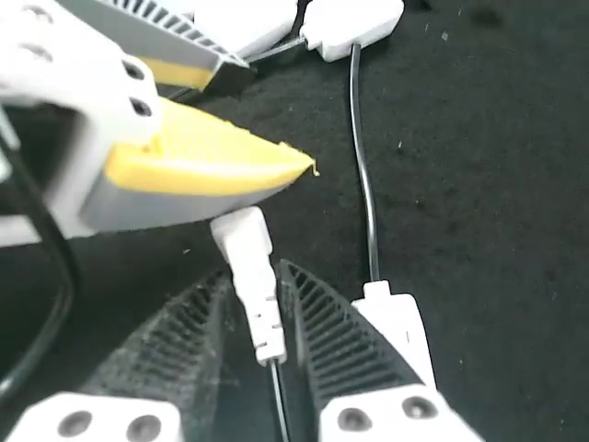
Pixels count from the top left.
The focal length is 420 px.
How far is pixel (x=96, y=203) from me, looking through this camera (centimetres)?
approximately 7.2 centimetres
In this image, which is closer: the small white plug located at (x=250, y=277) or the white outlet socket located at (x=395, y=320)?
the small white plug
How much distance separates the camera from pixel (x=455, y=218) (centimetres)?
approximately 22.1 centimetres
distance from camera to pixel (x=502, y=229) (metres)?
approximately 0.223 metres
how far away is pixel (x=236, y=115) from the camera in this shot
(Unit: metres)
approximately 0.217 metres
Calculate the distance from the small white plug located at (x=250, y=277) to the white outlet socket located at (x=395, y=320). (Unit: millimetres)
approximately 84 millimetres
